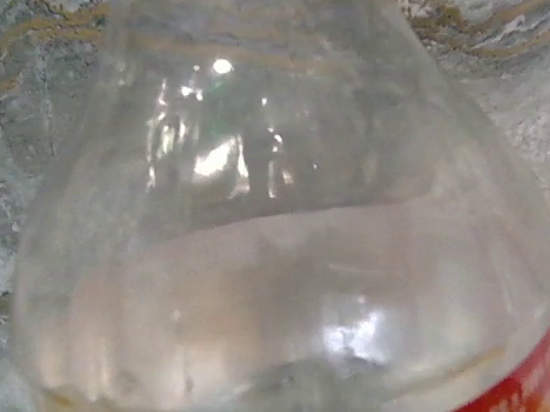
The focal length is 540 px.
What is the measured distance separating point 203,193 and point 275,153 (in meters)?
0.01

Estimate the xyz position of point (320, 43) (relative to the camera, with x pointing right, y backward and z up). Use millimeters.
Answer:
(7, -87, 26)

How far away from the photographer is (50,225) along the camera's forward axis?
108 mm

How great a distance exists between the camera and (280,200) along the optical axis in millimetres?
92

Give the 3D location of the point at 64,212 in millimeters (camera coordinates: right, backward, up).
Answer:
(-40, -106, -1)

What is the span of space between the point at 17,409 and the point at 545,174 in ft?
0.41

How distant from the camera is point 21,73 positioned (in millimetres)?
101

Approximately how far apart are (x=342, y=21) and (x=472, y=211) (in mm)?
37

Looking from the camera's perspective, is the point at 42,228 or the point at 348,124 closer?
the point at 348,124

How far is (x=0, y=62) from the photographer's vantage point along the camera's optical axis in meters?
0.10

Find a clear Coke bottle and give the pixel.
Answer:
(290,284)

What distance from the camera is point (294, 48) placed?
0.09 m

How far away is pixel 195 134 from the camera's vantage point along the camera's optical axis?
3.72 inches

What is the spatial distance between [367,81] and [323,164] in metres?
0.01

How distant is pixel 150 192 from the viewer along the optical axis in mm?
97

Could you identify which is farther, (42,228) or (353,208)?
(42,228)

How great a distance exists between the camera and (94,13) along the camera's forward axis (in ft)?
0.31
